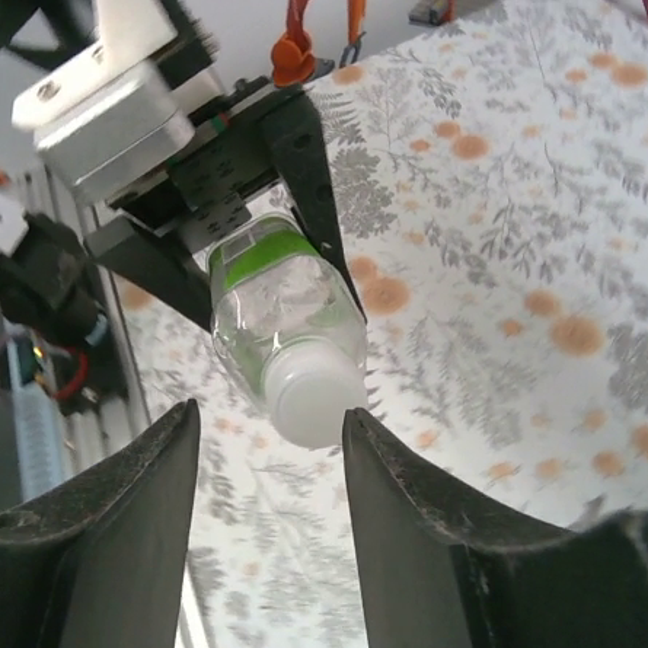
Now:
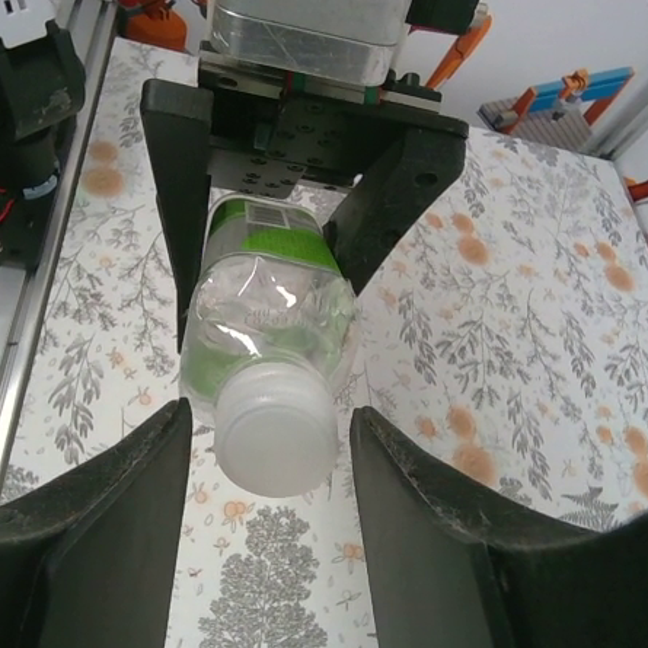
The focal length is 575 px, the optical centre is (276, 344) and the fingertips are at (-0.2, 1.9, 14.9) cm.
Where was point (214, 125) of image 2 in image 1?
[153, 221]
